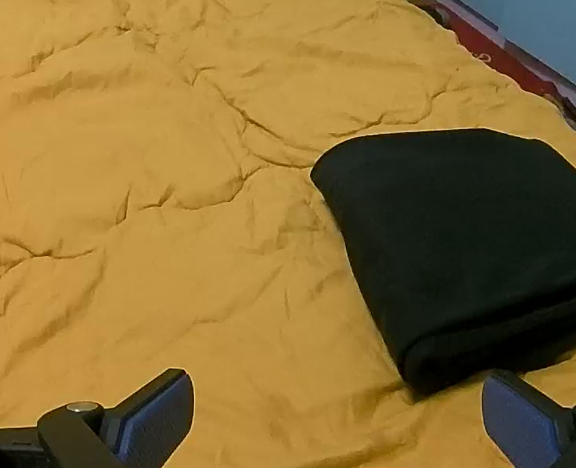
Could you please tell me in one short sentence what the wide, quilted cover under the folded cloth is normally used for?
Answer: It is normally used to keep people warm in bed.
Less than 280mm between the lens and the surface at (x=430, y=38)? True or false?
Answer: False
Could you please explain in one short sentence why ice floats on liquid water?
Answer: Ice floats because it is less dense than liquid water.
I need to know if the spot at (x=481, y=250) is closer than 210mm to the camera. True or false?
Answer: False
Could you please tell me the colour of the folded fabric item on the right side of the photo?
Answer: Black or very dark
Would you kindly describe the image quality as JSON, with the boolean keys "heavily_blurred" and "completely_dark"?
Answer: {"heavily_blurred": false, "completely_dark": false}
